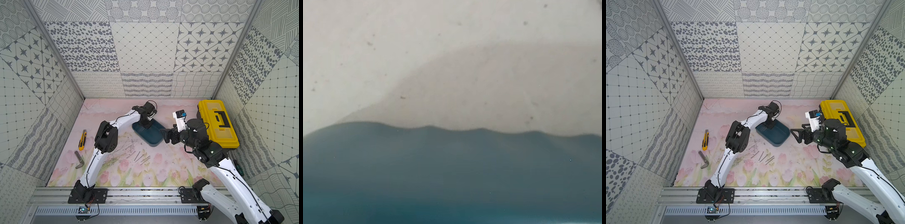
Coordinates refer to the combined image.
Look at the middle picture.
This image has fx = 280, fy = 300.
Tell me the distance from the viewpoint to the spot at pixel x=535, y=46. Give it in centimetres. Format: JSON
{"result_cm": 8.9}
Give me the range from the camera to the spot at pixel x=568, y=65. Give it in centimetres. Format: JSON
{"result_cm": 9.1}
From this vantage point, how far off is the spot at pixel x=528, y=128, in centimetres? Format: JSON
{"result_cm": 9.5}
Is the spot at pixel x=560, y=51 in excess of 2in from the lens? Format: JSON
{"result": true}
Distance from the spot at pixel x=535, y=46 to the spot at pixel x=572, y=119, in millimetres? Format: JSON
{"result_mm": 25}
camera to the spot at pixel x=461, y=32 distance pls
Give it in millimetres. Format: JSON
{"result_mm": 88}
